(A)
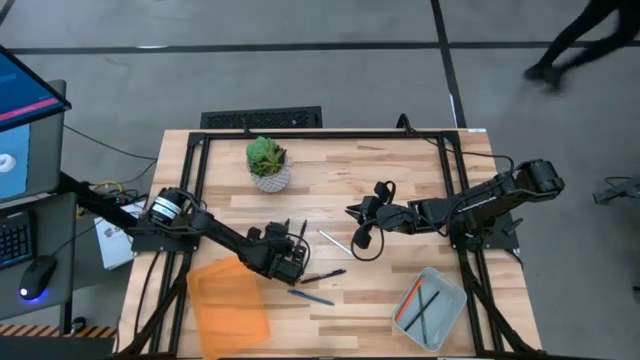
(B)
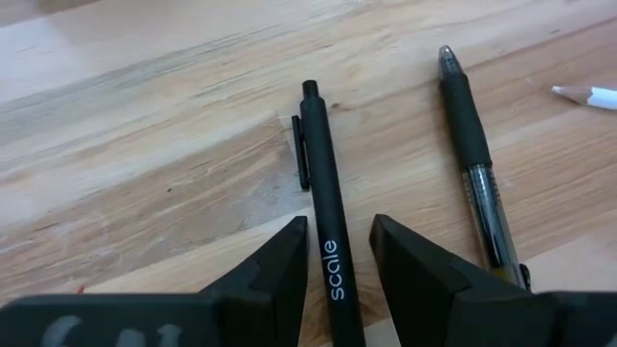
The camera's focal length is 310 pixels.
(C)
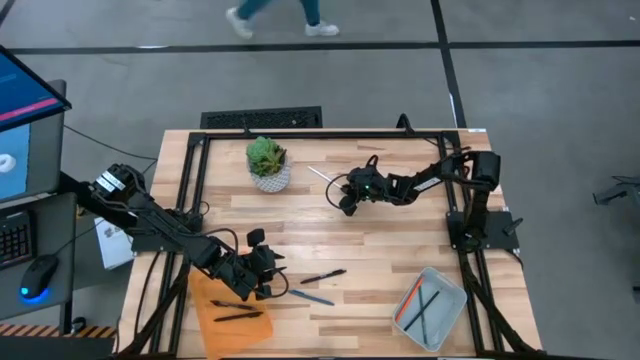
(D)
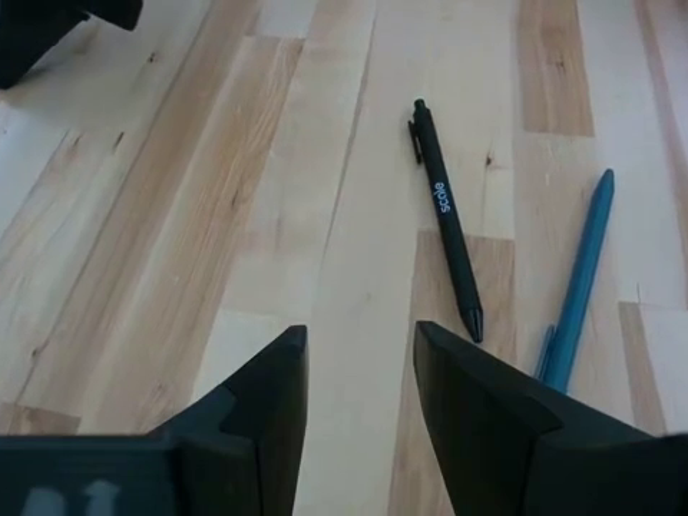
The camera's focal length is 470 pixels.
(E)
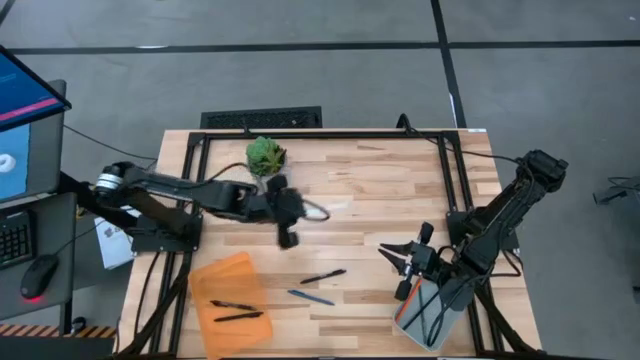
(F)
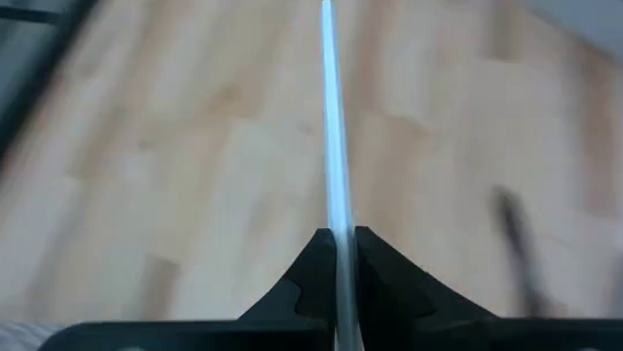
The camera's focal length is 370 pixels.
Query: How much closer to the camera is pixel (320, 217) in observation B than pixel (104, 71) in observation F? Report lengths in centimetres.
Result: 31.6 cm
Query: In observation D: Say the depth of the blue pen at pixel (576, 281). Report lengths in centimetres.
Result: 21.5 cm
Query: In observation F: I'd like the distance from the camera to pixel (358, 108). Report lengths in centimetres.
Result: 36.7 cm
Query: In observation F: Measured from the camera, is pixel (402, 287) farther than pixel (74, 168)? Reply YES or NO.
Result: NO
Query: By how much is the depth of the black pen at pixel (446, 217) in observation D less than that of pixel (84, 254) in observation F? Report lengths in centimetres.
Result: 10.1 cm
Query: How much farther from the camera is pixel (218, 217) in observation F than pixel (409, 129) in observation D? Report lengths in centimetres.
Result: 6.4 cm
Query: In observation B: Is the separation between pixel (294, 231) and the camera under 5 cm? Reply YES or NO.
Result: NO
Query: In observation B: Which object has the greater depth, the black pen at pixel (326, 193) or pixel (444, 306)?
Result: the black pen at pixel (326, 193)
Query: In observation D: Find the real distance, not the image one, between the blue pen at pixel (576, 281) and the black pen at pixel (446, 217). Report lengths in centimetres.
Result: 6.5 cm
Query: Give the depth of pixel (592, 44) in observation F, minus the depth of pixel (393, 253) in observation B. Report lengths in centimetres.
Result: 28.5 cm
